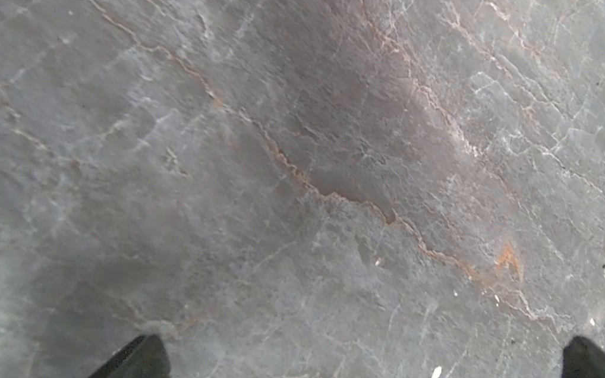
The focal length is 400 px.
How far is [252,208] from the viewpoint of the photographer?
5.45 inches

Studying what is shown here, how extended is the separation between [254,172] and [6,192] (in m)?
0.064

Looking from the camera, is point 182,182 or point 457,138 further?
point 457,138

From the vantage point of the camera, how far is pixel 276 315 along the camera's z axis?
0.144 metres

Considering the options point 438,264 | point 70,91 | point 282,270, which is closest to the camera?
point 70,91

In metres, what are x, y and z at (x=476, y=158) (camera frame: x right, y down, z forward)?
(0.080, -0.013, 0.172)

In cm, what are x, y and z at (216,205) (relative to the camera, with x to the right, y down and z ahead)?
(-2.6, 0.4, 13.4)

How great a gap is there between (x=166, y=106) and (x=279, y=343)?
82 mm

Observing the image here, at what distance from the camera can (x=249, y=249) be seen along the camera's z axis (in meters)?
0.139

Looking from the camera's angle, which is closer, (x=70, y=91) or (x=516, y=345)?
(x=70, y=91)

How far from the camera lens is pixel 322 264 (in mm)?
149

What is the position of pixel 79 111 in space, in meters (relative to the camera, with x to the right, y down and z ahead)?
(-0.061, -0.021, 0.120)

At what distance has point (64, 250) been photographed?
0.399ft

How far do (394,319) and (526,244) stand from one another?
79mm

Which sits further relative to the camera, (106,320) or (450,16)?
(450,16)

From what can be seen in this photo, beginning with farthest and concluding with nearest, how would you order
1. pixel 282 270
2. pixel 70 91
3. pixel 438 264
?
1. pixel 438 264
2. pixel 282 270
3. pixel 70 91

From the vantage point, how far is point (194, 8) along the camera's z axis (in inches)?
5.01

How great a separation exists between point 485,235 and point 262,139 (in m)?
0.110

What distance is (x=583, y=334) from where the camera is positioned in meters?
0.204

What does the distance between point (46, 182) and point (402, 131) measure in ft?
0.384

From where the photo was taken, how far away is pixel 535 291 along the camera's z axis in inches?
7.45

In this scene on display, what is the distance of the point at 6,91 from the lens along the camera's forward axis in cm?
11.4

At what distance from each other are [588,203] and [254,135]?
0.611 feet
